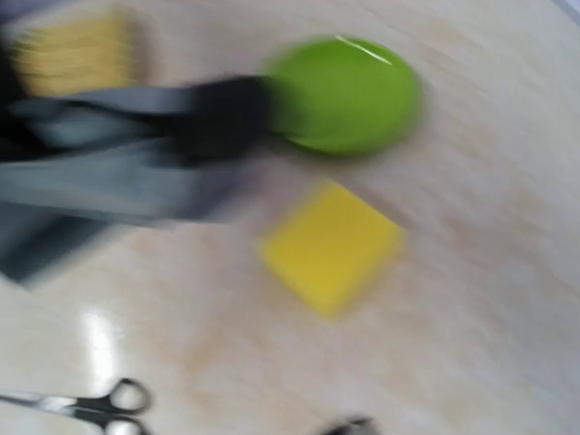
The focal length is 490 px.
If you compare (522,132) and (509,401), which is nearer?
(509,401)

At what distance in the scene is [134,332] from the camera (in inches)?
14.39

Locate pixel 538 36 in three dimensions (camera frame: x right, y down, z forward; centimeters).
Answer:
(27.5, -20.0, 49.1)

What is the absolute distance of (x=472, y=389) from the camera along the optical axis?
315 mm

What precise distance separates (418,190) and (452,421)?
0.613ft

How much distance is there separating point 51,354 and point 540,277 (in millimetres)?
390

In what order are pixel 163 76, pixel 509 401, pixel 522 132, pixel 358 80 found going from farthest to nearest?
pixel 163 76 → pixel 358 80 → pixel 522 132 → pixel 509 401

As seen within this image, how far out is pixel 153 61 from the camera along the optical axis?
21.09 inches

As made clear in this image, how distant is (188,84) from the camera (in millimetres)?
506

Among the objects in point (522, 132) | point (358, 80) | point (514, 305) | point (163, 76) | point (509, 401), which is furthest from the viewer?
point (163, 76)

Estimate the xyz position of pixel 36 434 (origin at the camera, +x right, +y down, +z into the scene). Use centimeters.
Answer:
(-19.3, 16.5, 32.9)

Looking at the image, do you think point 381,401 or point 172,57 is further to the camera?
point 172,57

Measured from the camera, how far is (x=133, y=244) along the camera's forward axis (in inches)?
16.09

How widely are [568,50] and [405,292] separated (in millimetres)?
343

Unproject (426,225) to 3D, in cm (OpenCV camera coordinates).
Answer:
(11.0, 0.6, 38.6)

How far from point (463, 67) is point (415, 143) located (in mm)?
118

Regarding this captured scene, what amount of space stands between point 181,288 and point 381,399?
0.573ft

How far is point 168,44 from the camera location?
0.549 metres

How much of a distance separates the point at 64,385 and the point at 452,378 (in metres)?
0.289

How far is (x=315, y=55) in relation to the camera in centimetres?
48.8

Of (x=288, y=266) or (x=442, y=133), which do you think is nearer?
(x=288, y=266)

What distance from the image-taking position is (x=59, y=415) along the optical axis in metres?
0.336

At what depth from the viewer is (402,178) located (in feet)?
1.352
